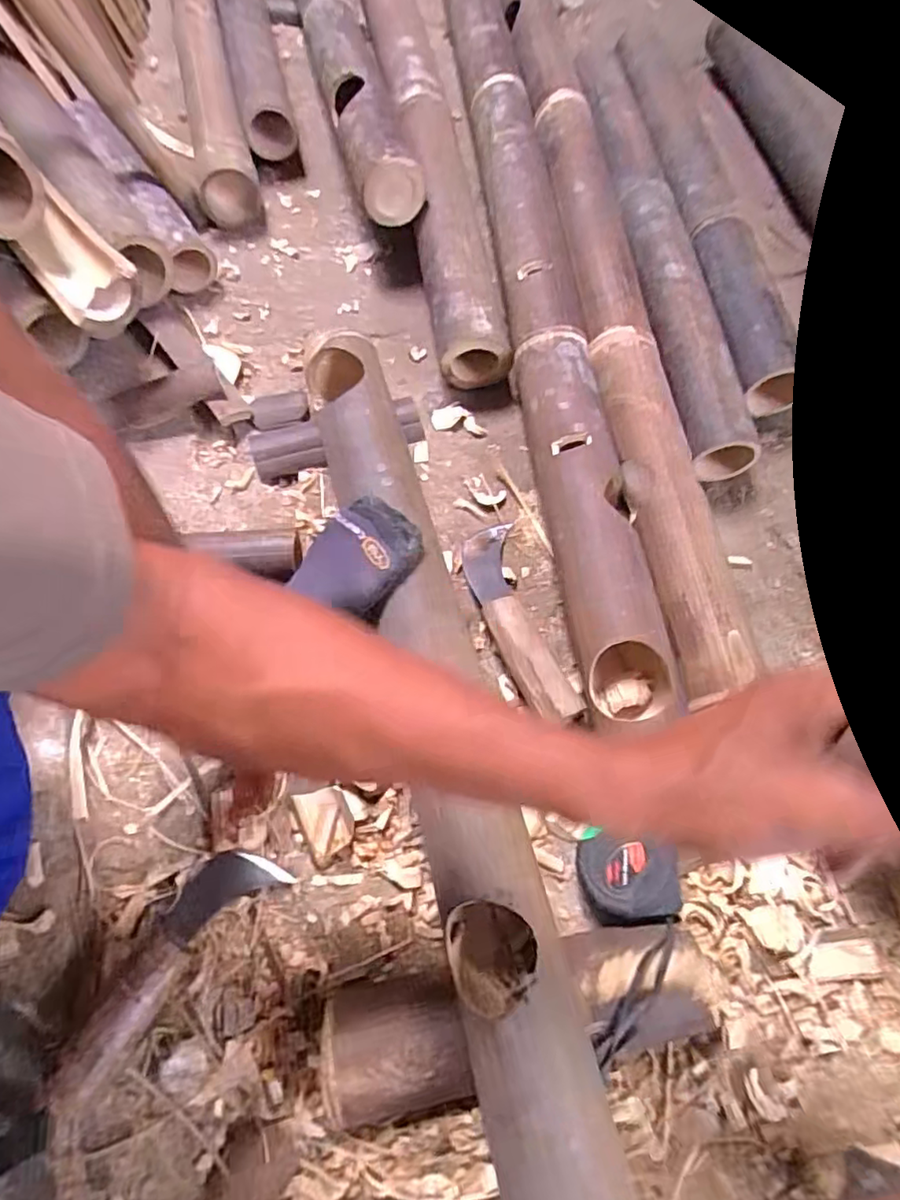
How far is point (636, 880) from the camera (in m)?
0.470
